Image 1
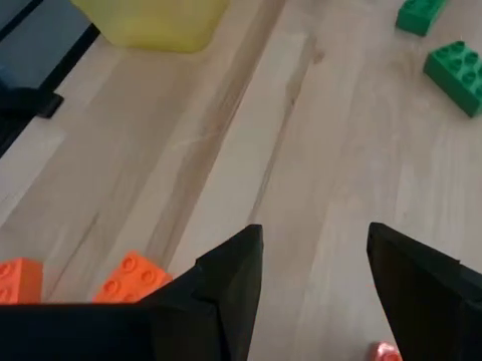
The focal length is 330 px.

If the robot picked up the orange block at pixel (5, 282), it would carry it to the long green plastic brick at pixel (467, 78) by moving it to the right in the frame.
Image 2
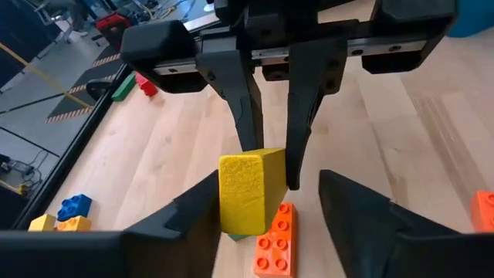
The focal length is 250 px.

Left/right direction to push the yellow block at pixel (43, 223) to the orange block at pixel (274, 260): right.
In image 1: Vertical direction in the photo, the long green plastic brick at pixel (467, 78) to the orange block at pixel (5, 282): down.
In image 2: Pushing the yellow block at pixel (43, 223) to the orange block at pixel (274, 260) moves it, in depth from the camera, closer
